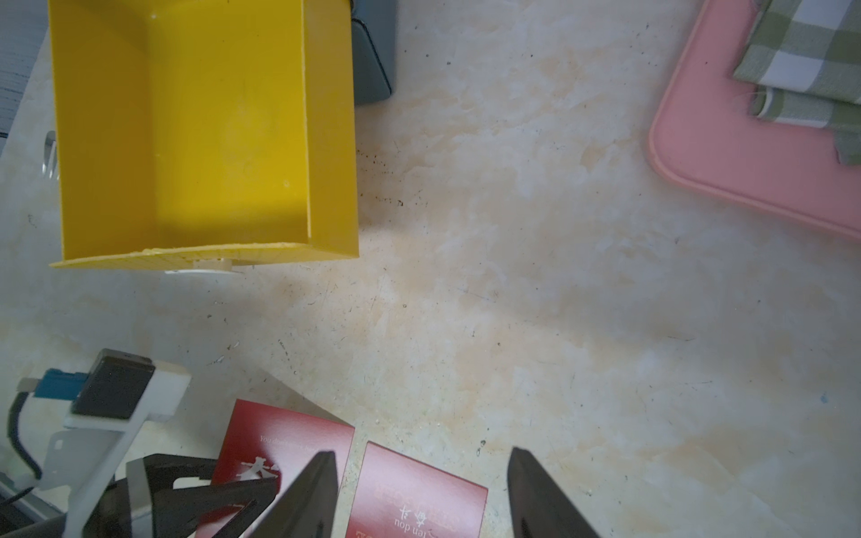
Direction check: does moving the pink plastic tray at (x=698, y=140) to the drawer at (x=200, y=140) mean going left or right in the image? left
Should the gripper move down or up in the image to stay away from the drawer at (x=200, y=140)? down
